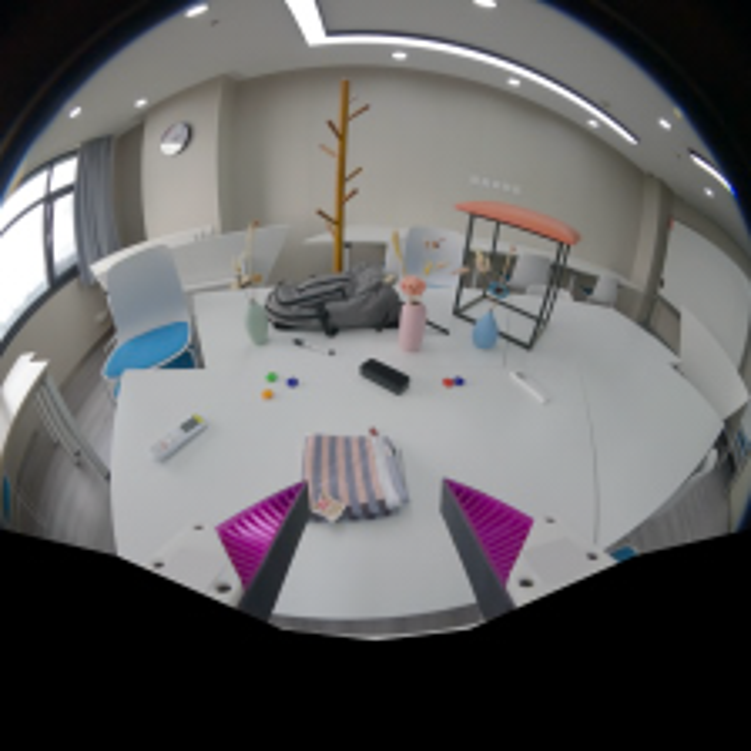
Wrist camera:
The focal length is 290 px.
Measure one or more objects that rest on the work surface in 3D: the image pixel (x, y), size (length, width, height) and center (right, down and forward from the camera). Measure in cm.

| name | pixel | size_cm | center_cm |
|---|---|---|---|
| striped cloth pouch | [363, 474] | [18.2, 17.2, 4.4] | [-4.5, 18.1, 51.8] |

